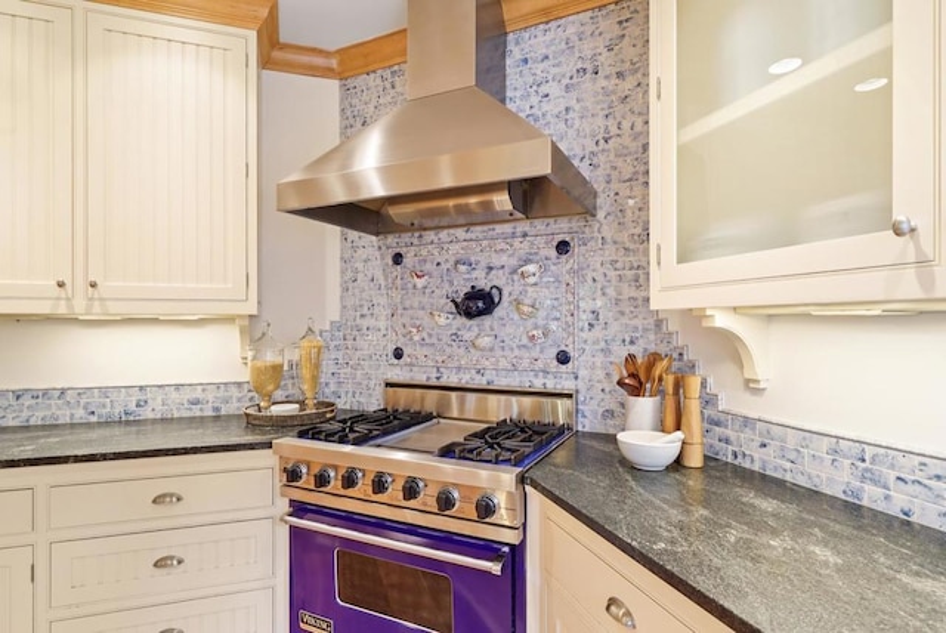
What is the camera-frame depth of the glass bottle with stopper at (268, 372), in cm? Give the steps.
Edges: (266, 322), (266, 410)
Real size across the view ~ 36.0 cm
Size in the image = 410 - 322 = 88 px
Focal length ~ 480 px
Distance from the camera = focal length * real size / size in the image = 480 * 36.0 / 88 = 196.4 cm
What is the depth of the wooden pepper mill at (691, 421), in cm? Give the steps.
Edges: (692, 374), (691, 468)
Real size across the view ~ 26.1 cm
Size in the image = sqrt((692 - 691)**2 + (468 - 374)**2) = 94 px
Distance from the camera = focal length * real size / size in the image = 480 * 26.1 / 94 = 133.3 cm
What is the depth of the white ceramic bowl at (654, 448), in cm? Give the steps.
Edges: (616, 442), (682, 443)
Real size across the view ~ 17.6 cm
Size in the image = sqrt((682 - 616)**2 + (443 - 442)**2) = 66 px
Distance from the camera = focal length * real size / size in the image = 480 * 17.6 / 66 = 128.0 cm
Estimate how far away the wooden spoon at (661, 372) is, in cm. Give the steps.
Edges: (670, 354), (651, 396)
Real size across the view ~ 14.4 cm
Size in the image = sqrt((670 - 651)**2 + (396 - 354)**2) = 46 px
Distance from the camera = focal length * real size / size in the image = 480 * 14.4 / 46 = 150.3 cm
